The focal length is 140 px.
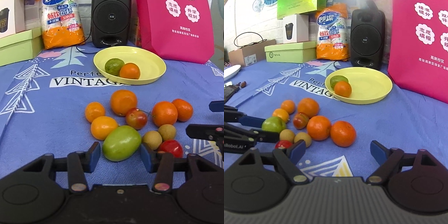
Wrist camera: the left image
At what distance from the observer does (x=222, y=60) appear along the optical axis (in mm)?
697

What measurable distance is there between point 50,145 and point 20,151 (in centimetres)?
4.6

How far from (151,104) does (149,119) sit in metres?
0.042

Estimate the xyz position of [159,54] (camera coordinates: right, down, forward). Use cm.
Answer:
(14.2, -17.4, 38.5)

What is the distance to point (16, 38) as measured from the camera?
0.312m

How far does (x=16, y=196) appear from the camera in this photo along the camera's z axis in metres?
0.046

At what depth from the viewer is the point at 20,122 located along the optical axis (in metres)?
0.197

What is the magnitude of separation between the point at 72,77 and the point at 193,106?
26.0 centimetres

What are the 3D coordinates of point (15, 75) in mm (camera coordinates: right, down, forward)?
(-255, -94, 301)

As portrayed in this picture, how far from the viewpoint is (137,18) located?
42.6cm

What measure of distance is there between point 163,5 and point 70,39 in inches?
12.97

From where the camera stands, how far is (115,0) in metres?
0.343

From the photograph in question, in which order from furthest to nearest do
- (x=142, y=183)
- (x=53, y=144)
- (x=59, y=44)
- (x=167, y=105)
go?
(x=59, y=44)
(x=167, y=105)
(x=53, y=144)
(x=142, y=183)

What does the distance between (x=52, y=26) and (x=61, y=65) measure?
0.596 ft

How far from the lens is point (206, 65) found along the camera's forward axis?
0.434 metres

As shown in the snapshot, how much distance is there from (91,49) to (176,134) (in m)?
0.375

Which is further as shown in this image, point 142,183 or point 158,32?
point 158,32

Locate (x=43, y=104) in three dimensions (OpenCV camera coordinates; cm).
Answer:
(-12.1, -1.2, 23.2)

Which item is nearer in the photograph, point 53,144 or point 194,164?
point 194,164

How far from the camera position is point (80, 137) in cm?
18.9

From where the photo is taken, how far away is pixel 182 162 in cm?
9.0

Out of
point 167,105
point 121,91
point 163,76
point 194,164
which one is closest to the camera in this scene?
point 194,164
